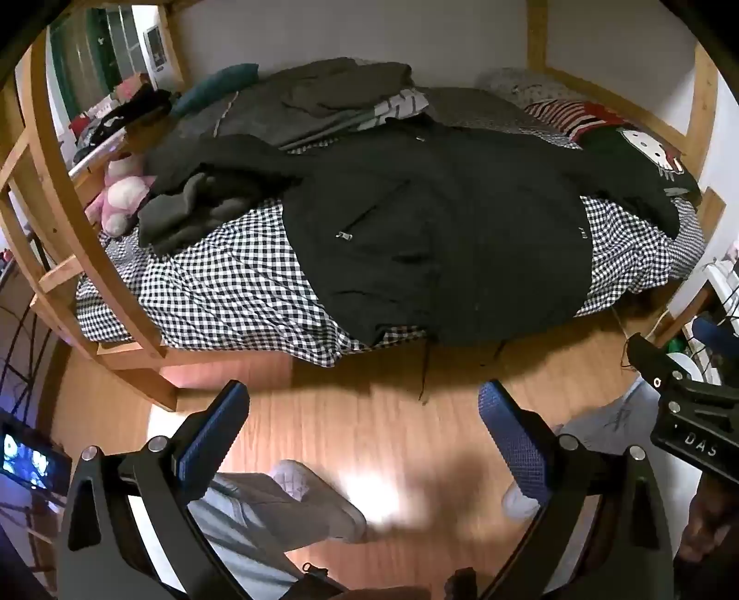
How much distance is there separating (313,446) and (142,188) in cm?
88.5

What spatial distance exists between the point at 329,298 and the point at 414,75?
4.787 ft

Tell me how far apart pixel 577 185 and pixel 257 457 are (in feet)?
3.40

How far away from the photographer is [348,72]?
0.70m

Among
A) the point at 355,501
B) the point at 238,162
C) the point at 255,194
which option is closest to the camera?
the point at 238,162

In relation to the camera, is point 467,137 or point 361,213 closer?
point 361,213

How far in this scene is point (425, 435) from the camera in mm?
680

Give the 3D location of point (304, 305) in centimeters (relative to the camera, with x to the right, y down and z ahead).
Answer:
(-9.5, -0.1, 43.0)

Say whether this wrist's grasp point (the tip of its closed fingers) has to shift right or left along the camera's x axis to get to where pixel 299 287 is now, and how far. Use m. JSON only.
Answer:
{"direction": "left", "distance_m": 0.101}

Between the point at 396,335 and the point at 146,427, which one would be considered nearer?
the point at 396,335

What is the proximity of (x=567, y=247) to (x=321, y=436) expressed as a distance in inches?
28.38

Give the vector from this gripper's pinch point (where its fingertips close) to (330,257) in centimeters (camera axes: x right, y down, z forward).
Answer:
(-4.9, -10.2, 25.6)

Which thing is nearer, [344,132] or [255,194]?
[255,194]

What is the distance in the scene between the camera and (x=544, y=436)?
0.225 ft

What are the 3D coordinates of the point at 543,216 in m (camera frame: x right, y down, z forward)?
(0.302, -0.153, 0.401)

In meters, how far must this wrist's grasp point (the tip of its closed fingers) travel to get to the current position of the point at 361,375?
0.70

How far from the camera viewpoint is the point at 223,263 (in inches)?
16.96

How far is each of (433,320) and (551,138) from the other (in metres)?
0.79

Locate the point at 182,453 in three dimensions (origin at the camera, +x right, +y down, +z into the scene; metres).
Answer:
(-0.054, 0.043, 0.063)

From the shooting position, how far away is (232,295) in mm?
430

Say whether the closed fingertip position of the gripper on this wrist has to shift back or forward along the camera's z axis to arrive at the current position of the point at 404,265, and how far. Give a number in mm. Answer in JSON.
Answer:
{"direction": "forward", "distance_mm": 259}

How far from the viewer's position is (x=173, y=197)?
1.379 ft

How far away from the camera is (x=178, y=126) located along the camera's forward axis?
74.4 cm

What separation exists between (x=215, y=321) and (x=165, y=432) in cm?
66.3

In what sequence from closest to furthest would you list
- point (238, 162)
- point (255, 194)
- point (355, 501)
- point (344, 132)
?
point (238, 162) < point (255, 194) < point (355, 501) < point (344, 132)

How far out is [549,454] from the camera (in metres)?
0.06

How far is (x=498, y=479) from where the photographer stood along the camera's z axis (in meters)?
0.57
